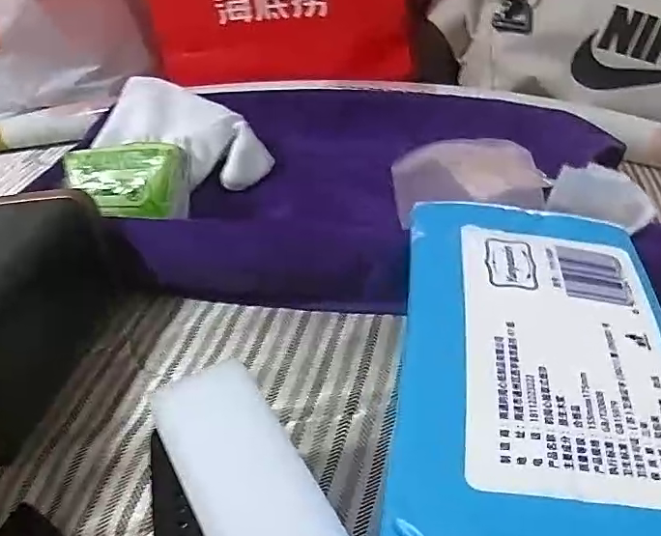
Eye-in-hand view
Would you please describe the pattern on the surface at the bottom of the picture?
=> Grey, black and white stripes
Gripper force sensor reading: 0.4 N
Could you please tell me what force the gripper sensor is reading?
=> The gripper force sensor is reading 0.4 N.
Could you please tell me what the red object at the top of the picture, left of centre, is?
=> It is a red bag with white Chinese characters on it.
How far is it from the white glove at 176,121 over to the purple cloth at 330,188?
=> 11.1 centimetres
how far away is the light green pack at 128,174 from the camera in this shot
=> 30.2 centimetres
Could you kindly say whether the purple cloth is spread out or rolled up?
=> The purple cloth is spread out over the surface.
